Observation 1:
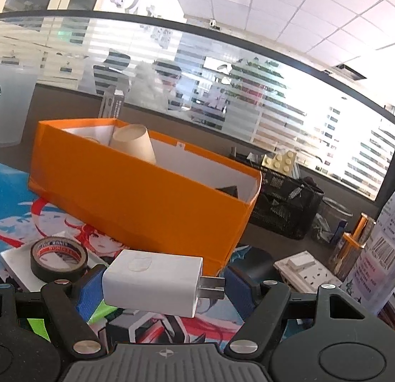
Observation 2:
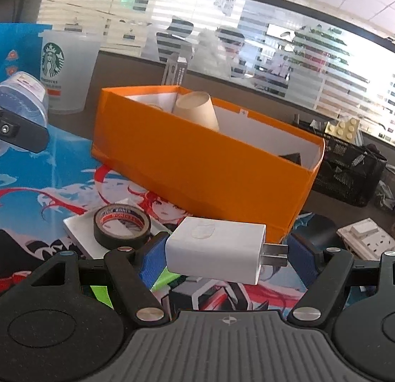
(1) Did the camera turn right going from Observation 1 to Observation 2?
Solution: No
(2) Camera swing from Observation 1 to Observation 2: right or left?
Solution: Left
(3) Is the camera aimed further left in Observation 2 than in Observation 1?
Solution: Yes
